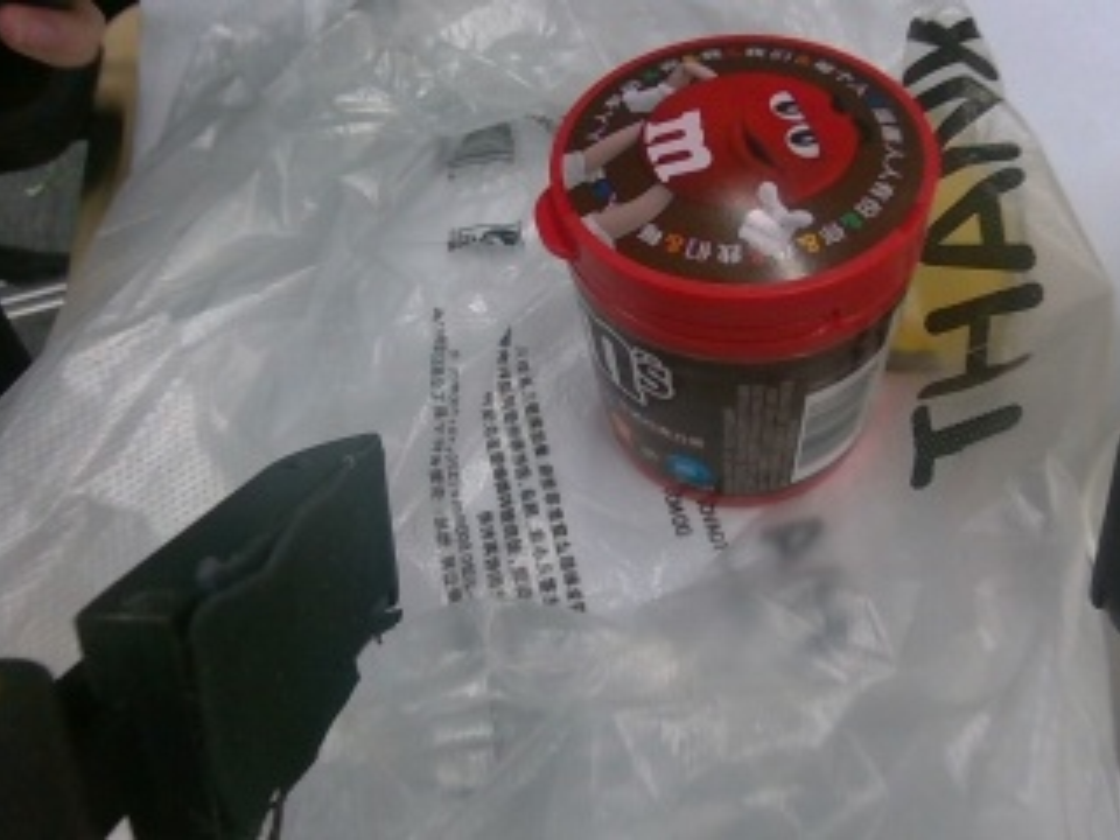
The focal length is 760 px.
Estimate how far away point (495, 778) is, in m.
0.117
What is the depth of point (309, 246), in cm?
16.6
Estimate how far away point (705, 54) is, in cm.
13.6
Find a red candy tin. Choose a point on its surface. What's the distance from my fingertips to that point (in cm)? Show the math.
Where the fingertips would meet: pixel (737, 477), depth ≈ 11.2 cm
Red candy tin: pixel (736, 197), depth ≈ 11.5 cm
Forward = object depth - fingertip depth = 11.5 - 11.2 = 0.3 cm
Right of the fingertips ≈ 0.0 cm
Down from the fingertips ≈ -4.2 cm
Distance = √(forward² + right² + down²) = √(0.3² + 0.0² + (-4.2)²) = 4.2 cm
